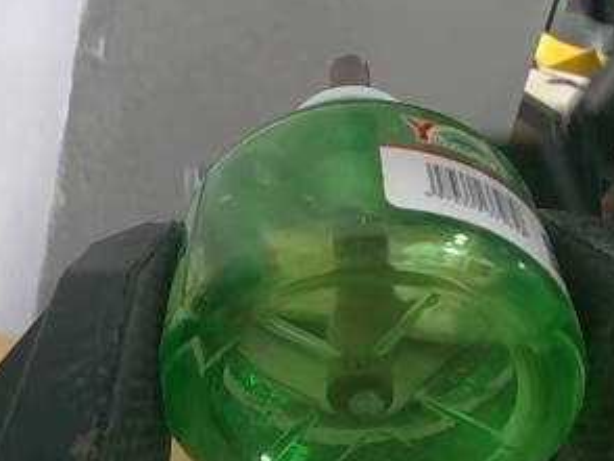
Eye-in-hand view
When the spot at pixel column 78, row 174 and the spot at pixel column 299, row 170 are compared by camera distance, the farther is the spot at pixel column 78, row 174.
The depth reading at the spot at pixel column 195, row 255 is 8.2 cm.
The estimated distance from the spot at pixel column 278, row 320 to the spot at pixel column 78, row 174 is 63.5 cm.
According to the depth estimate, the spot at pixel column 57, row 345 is 7.1 cm from the camera.
